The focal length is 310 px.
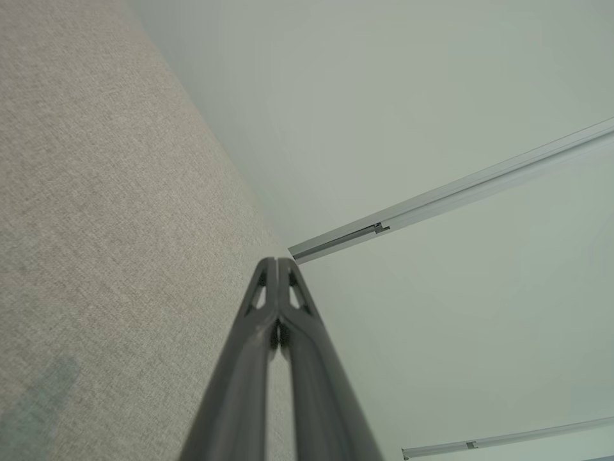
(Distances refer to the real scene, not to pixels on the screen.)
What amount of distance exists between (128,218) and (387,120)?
1.866 ft

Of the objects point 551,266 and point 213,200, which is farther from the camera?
point 551,266

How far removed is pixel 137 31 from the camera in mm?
332

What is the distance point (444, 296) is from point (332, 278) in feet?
1.024

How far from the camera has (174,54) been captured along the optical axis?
58.3 cm

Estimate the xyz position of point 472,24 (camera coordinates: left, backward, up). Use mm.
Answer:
(-286, -562, 356)

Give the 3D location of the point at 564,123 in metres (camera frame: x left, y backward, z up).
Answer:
(-0.508, -0.645, 0.211)

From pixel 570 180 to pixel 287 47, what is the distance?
26.17 inches

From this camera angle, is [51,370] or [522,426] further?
[522,426]

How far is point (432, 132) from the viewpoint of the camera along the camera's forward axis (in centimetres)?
65.8

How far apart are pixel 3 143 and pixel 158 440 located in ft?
0.565

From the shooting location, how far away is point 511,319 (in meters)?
0.912

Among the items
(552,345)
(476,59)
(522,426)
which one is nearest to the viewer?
(476,59)

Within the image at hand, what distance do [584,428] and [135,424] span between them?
55.79 inches

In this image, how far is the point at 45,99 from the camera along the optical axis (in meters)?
0.176

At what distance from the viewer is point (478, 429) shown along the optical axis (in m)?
1.184

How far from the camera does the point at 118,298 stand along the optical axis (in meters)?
0.166

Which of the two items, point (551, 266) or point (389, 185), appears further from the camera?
point (551, 266)

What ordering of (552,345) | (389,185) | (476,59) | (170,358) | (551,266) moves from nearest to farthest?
(170,358) < (476,59) < (389,185) < (551,266) < (552,345)

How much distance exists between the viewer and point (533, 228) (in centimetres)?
77.3

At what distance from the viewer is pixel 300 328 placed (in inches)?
2.93

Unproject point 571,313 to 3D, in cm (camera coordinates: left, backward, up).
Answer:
(-74.1, -89.5, -23.3)

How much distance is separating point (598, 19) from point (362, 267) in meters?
0.647
